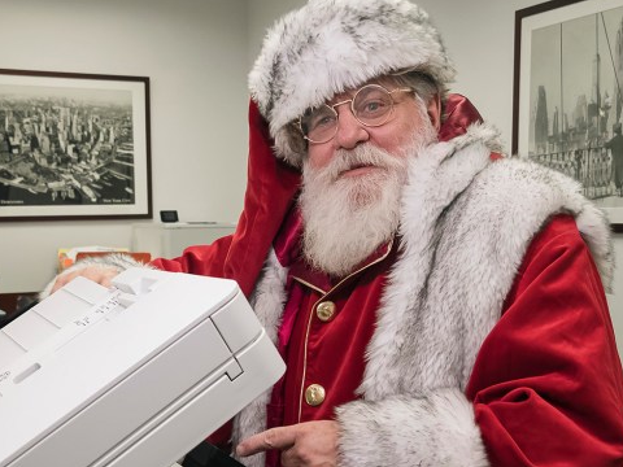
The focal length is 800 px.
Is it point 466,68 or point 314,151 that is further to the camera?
point 466,68

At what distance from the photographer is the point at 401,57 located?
1.31 m

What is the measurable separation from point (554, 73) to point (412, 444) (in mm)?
1910

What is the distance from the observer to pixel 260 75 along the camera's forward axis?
1444 millimetres

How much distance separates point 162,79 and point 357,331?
315 centimetres

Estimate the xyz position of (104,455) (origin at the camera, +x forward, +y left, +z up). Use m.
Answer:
(0.55, 0.15, -0.16)

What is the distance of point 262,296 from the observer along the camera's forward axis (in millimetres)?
1308

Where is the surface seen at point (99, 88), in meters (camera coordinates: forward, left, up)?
(3.85, 1.01, 0.68)

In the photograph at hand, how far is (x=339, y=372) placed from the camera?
112cm

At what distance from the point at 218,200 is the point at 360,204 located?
3.00 metres

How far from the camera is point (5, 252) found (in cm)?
364

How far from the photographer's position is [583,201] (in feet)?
3.74

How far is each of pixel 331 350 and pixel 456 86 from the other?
1999 mm

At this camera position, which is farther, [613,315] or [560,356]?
[613,315]

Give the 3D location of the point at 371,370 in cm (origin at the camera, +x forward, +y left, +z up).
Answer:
(107, -8, -18)

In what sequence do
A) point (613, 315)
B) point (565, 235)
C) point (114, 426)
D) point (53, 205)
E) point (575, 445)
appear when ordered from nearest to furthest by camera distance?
1. point (114, 426)
2. point (575, 445)
3. point (565, 235)
4. point (613, 315)
5. point (53, 205)

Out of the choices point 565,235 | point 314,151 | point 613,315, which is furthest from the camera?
point 613,315

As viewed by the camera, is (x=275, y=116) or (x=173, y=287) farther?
(x=275, y=116)

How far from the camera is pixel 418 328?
106 cm

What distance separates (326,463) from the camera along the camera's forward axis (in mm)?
893

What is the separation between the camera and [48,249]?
375cm

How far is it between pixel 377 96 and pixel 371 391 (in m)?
0.50

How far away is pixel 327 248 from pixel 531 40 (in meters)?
1.66
